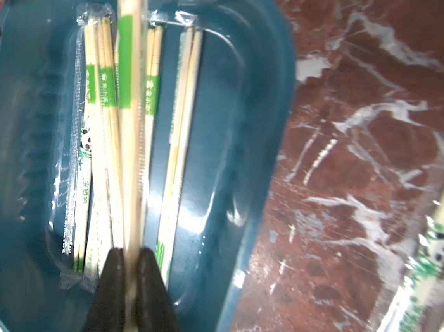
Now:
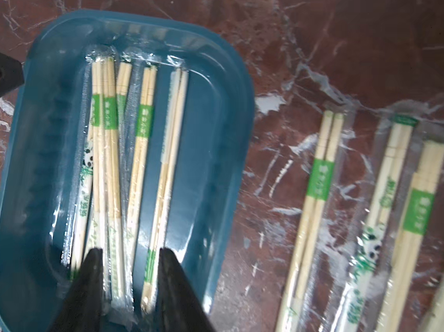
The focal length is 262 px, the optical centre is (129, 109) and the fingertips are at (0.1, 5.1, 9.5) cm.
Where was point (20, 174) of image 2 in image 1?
[10, 158]
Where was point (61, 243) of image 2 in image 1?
[62, 232]
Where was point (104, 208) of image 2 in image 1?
[106, 197]
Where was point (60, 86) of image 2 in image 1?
[50, 56]
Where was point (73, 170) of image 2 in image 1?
[70, 152]
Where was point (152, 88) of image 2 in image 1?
[158, 54]
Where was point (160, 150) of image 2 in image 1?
[168, 129]
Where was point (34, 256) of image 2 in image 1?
[35, 244]
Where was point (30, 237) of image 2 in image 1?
[28, 224]
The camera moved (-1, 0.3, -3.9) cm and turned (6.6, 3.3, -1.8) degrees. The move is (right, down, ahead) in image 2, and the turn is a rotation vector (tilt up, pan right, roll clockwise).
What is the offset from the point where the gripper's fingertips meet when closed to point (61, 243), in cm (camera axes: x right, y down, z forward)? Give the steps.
Match in image 1: (62, 232)
Lens distortion: small
With the camera's turn undone = (62, 232) rotated by (-6.6, -3.3, 1.8) degrees = (36, 271)
Parallax in y = 271 - 243 = 28 px
Pixels from centre = 271 - 109 = 162 px
Depth = (focal length × move down - pixels from centre × move ahead) / parallax = (262 × 0.3 - 162 × (-3.9)) / 28 = (78.6 - (-631.8)) / 28 = 710.4 / 28 = 25.4 cm
Right of the camera ≈ -6.6 cm
Down from the camera ≈ 12.2 cm
From the fingertips = (right, down, depth) - fingertips = (-6.6, 12.2, 25.4) - (0.1, 5.1, 9.5) = (-6.7, 7.1, 15.9) cm
Would the fingertips close on that exact spot? no
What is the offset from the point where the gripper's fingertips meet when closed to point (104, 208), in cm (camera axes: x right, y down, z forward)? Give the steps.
Match in image 1: (106, 197)
Lens distortion: small
With the camera's turn undone = (106, 197) rotated by (-6.6, -3.3, 1.8) degrees = (86, 232)
Parallax in y = 232 - 208 = 24 px
Pixels from centre = 232 - 109 = 123 px
Depth = (focal length × move down - pixels from centre × move ahead) / parallax = (262 × 0.3 - 123 × (-3.9)) / 24 = (78.6 - (-479.7)) / 24 = 558.3 / 24 = 23.3 cm
Right of the camera ≈ -2.2 cm
Down from the camera ≈ 8.3 cm
From the fingertips = (right, down, depth) - fingertips = (-2.2, 8.3, 23.3) - (0.1, 5.1, 9.5) = (-2.3, 3.2, 13.8) cm
Would the fingertips close on that exact spot? no
